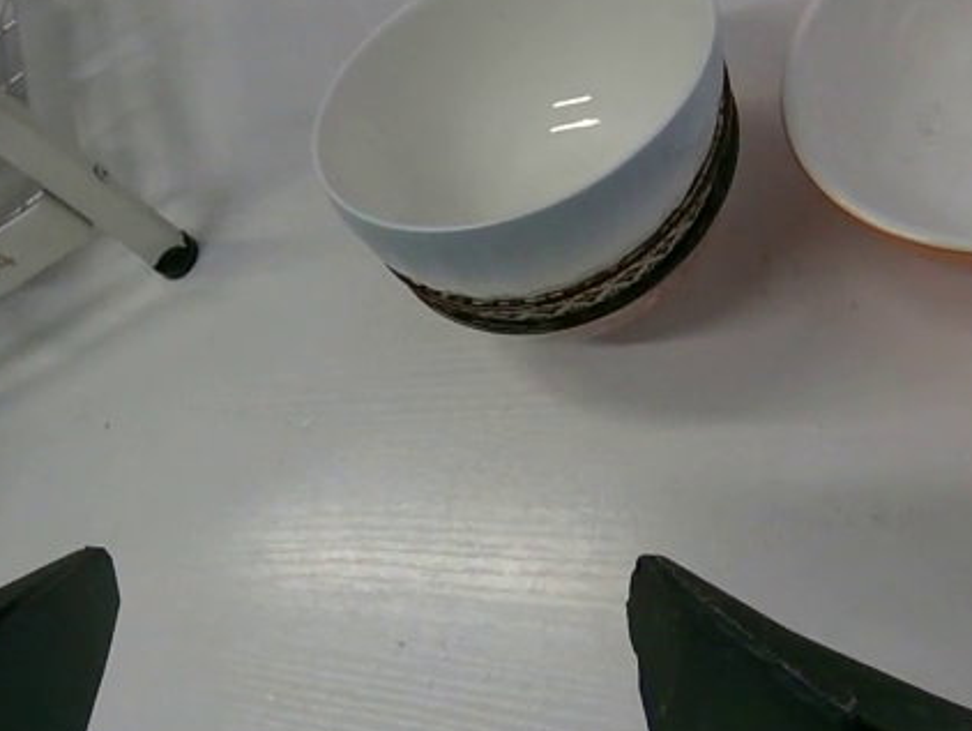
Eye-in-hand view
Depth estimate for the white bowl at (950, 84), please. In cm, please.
29.1 centimetres
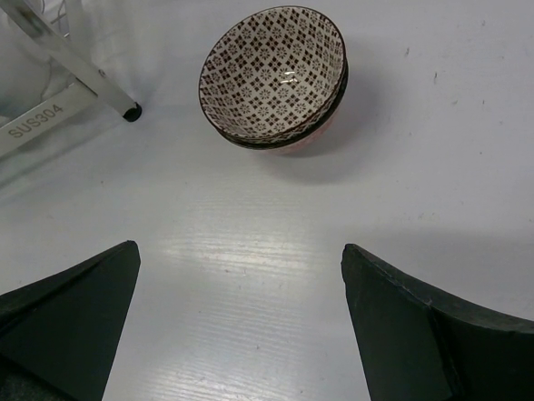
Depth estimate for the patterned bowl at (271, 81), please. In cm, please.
32.3 centimetres
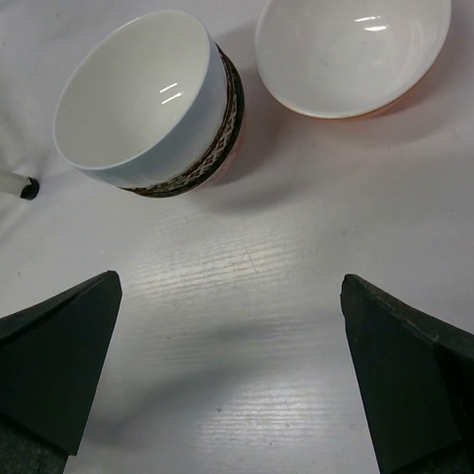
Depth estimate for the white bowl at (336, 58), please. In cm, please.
29.4 centimetres
